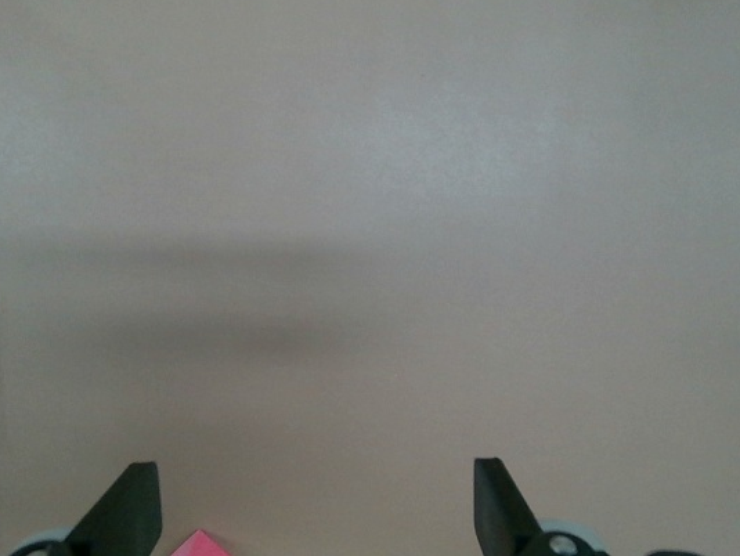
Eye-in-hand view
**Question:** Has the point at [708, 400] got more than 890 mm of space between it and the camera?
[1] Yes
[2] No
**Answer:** 2

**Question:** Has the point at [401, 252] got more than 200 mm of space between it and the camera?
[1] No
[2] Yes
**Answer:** 2

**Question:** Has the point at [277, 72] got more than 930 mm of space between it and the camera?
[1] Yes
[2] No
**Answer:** 2

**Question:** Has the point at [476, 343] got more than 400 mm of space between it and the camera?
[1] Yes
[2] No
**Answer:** 1

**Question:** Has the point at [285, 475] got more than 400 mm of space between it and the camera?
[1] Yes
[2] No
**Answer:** 1

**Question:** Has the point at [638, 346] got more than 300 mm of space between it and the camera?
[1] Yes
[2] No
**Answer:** 1

